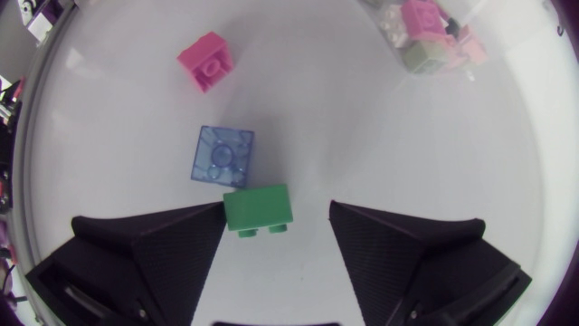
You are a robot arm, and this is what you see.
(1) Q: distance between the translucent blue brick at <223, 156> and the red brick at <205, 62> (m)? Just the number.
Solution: 0.065
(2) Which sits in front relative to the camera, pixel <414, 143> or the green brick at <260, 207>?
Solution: green brick at <260, 207>
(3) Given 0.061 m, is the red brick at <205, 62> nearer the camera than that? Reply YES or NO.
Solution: NO
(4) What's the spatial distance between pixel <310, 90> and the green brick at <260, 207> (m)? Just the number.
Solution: 0.093
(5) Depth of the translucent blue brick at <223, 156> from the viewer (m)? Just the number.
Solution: 0.110
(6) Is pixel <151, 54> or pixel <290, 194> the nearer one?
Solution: pixel <290, 194>
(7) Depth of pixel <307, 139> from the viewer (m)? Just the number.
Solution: 0.136
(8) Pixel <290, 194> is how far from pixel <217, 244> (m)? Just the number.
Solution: 0.055
